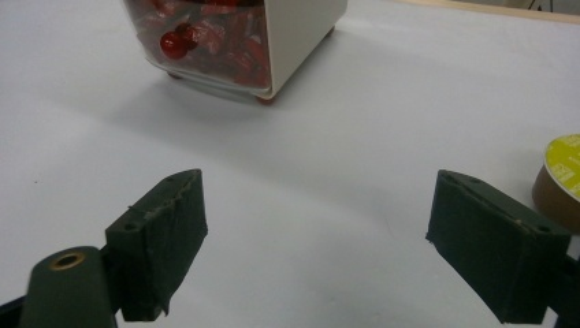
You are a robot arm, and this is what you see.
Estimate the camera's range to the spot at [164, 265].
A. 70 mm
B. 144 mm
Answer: A
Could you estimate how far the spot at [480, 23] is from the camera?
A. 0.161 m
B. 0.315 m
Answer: B
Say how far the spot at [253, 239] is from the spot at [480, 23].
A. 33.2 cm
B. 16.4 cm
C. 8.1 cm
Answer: A
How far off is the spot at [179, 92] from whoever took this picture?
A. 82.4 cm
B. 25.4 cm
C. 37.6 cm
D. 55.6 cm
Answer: B
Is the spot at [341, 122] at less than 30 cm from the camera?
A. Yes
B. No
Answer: A
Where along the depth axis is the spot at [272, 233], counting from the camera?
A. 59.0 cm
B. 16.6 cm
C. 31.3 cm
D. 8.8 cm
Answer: B
